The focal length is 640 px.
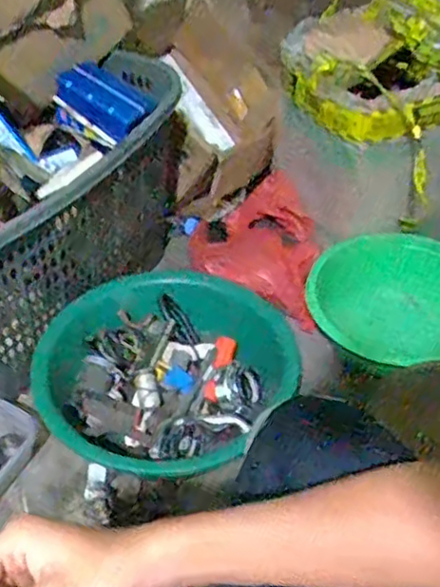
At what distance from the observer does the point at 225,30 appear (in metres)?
1.314

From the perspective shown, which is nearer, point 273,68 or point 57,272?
point 57,272

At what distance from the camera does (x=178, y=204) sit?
46.78 inches

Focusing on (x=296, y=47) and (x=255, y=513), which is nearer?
(x=255, y=513)

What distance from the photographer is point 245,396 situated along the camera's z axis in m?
0.895

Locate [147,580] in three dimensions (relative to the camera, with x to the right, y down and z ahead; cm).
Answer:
(-4.2, 16.9, 35.5)

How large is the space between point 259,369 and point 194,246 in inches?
15.02

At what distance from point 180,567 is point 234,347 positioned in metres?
0.573

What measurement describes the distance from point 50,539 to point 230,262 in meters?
0.917

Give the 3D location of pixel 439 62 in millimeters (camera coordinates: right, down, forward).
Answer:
(338, -354, 1079)

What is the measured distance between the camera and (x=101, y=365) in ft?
3.039

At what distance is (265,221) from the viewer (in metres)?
1.201

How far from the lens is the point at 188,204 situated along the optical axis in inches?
46.88

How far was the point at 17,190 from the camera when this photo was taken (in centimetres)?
81.2

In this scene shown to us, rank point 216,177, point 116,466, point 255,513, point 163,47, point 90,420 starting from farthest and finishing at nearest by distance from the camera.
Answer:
point 163,47, point 216,177, point 90,420, point 116,466, point 255,513

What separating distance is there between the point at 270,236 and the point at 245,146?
0.166 meters

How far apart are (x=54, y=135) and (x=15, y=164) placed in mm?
134

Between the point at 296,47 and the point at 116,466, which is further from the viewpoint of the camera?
the point at 296,47

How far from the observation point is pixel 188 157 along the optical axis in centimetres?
113.8

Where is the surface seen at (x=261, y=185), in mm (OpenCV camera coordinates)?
(70, -186, 1168)

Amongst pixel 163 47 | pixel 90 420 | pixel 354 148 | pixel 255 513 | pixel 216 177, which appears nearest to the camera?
pixel 255 513

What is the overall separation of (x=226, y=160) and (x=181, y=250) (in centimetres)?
18.3

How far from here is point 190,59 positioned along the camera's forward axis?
1381mm
